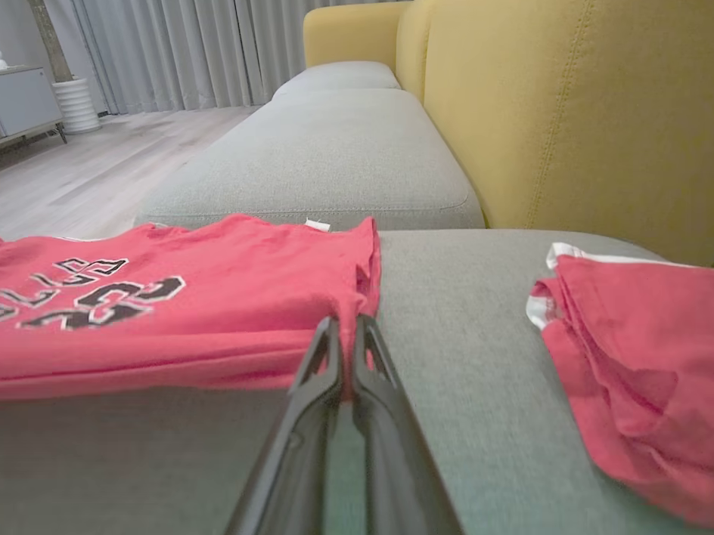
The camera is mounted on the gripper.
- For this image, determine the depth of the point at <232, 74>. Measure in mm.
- 3299 mm
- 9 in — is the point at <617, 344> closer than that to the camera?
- Yep
